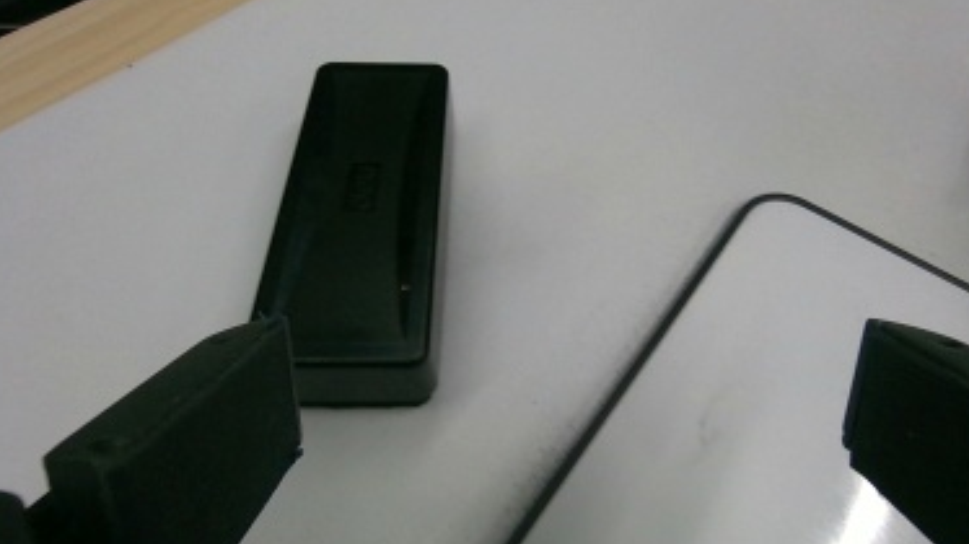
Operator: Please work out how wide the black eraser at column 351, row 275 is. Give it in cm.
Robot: 4.9 centimeters
